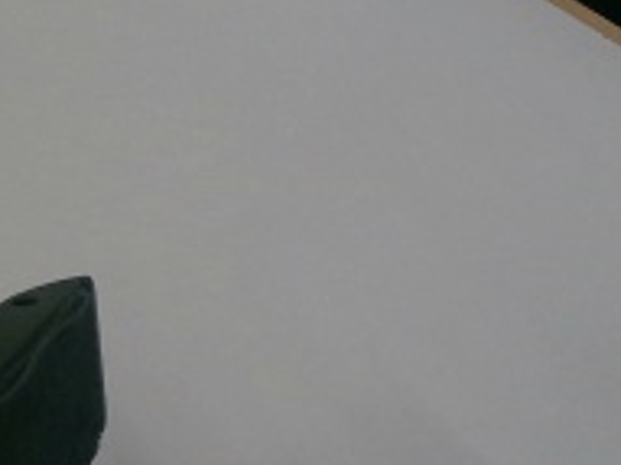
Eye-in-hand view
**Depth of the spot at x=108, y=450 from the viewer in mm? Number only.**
149

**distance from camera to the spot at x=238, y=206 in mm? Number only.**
221

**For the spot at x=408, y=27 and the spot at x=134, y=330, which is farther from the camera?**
spot at x=408, y=27

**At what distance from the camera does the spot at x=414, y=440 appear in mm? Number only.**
172

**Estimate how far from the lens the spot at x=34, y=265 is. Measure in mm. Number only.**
181

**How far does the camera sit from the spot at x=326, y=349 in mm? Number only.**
187

